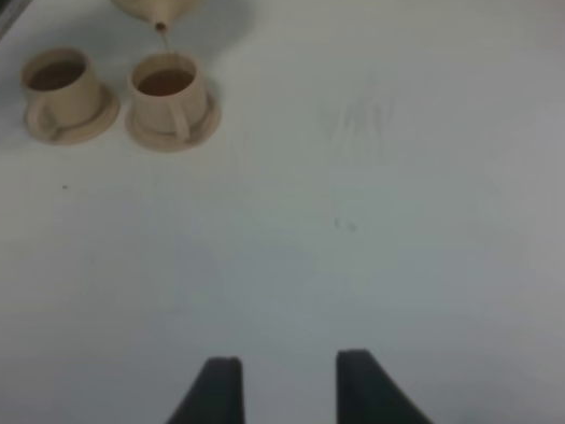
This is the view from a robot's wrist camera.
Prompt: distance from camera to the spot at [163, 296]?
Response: 436 millimeters

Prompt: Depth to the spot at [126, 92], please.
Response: 564 millimeters

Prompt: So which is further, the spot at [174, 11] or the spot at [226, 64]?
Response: The spot at [226, 64]

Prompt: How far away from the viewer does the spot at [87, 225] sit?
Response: 474 millimeters

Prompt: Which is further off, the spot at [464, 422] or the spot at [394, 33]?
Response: The spot at [394, 33]

